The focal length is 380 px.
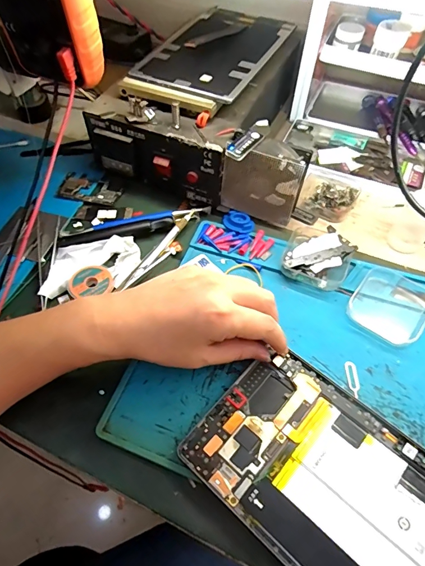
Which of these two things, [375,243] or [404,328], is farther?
[375,243]

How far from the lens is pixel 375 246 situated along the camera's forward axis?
16.45 inches

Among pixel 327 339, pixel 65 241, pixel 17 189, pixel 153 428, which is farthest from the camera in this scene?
pixel 17 189

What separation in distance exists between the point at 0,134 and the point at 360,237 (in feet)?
1.609

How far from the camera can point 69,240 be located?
0.397 metres

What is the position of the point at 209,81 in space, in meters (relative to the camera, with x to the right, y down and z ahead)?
(-0.004, -0.212, 0.402)

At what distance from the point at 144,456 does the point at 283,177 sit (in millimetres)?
295

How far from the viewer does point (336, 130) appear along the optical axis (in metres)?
0.535

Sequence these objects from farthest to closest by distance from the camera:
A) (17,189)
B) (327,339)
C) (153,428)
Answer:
(17,189) → (327,339) → (153,428)

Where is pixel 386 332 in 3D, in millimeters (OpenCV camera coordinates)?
(157, 45, 355)

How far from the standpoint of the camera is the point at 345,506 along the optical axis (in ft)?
0.882

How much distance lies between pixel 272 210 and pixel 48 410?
301 mm

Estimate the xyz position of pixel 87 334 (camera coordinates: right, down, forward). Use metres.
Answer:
(-0.092, 0.037, 0.271)

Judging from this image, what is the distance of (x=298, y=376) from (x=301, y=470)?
73 mm

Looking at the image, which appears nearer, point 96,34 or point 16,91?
point 96,34

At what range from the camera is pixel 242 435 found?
0.967 feet

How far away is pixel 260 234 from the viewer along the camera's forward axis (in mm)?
408

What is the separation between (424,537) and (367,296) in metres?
0.192

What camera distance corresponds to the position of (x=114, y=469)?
288 mm

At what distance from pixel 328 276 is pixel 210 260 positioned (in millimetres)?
118

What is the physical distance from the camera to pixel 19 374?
271 mm

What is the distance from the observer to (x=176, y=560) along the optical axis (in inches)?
17.35

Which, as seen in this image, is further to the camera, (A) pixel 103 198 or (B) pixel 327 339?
(A) pixel 103 198
